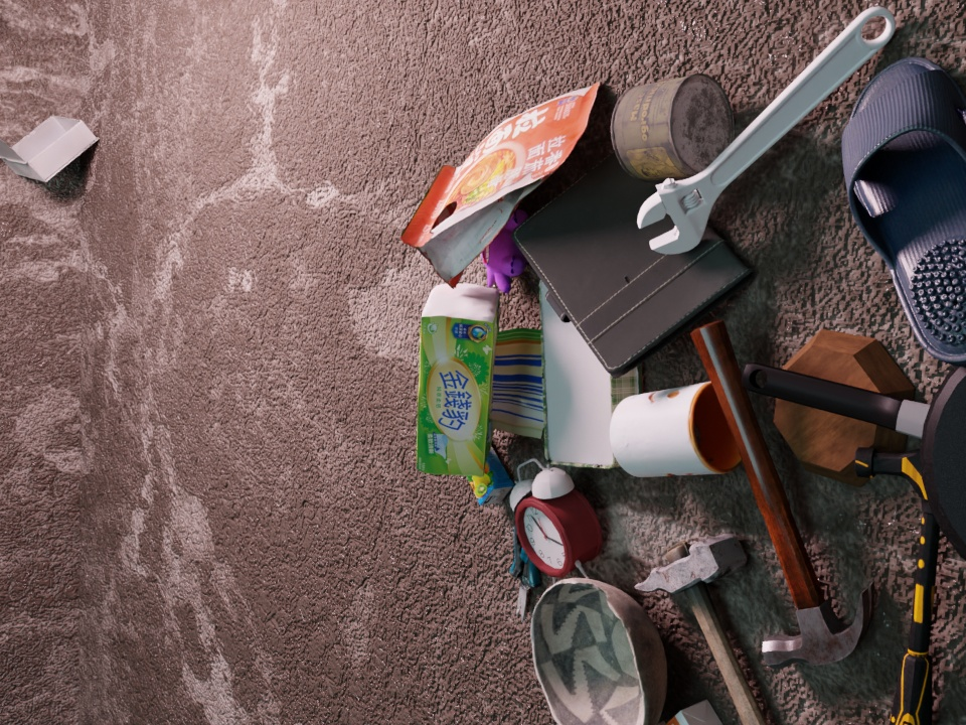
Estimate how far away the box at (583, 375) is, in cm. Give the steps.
Opposite edges: (545, 285), (551, 463)
Actual size parallel to the image plane ≈ 18.5 cm
Size in the image = √((551 - 545)² + (463 - 285)²) = 178 px
Focal length ≈ 920 px
Distance = focal length × actual size / size in the image = 920 × 18.5 / 178 = 95.6 cm
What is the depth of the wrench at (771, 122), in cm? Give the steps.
Opposite edges: (878, 6), (649, 248)
Actual size parallel to the image plane ≈ 28.2 cm
Size in the image = √((878 - 649)² + (248 - 6)²) = 333 px
Distance = focal length × actual size / size in the image = 920 × 28.2 / 333 = 77.9 cm
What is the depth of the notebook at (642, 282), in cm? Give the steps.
Opposite edges: (568, 188), (681, 329)
Actual size parallel to the image plane ≈ 17.4 cm
Size in the image = √((681 - 568)² + (329 - 188)²) = 181 px
Distance = focal length × actual size / size in the image = 920 × 17.4 / 181 = 88.4 cm
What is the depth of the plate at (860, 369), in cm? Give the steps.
Opposite edges: (846, 332), (847, 484)
Actual size parallel to the image plane ≈ 12.6 cm
Size in the image = √((847 - 846)² + (484 - 332)²) = 152 px
Distance = focal length × actual size / size in the image = 920 × 12.6 / 152 = 76.3 cm
